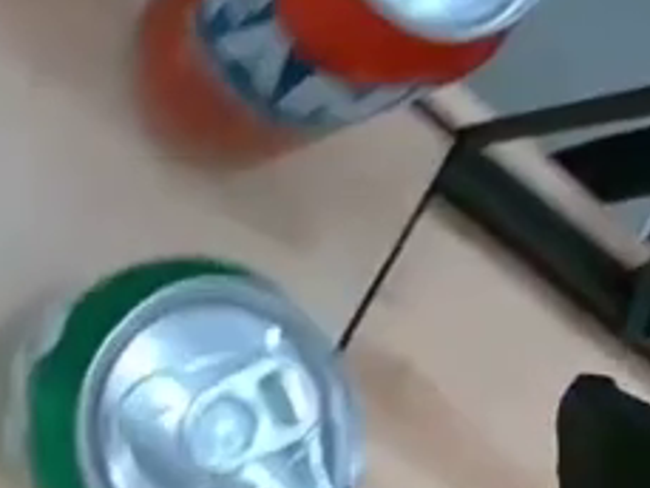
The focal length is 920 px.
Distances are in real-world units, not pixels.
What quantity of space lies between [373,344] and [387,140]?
8.0cm

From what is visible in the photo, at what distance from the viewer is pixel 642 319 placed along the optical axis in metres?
0.386

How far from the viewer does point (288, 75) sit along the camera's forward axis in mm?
210

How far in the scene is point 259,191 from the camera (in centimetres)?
30.4

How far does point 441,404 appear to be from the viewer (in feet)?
1.203

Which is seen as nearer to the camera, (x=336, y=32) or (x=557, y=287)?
(x=336, y=32)

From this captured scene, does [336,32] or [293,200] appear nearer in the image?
[336,32]

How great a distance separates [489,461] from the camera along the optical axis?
14.73 inches

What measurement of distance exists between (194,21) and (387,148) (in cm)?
11.1

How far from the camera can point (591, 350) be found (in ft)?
1.313

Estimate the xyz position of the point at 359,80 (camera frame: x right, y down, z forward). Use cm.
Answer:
(0.6, -3.5, 20.2)

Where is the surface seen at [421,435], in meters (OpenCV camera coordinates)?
(0.035, 0.073, 0.362)

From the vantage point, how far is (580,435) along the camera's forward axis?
105mm

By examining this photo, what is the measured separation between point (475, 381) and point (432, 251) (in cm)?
5.3

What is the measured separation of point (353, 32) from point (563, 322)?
0.234 m

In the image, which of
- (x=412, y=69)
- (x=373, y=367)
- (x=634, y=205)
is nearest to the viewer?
(x=412, y=69)

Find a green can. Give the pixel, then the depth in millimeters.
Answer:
(185,424), 177 millimeters

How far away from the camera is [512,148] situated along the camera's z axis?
38.0 cm
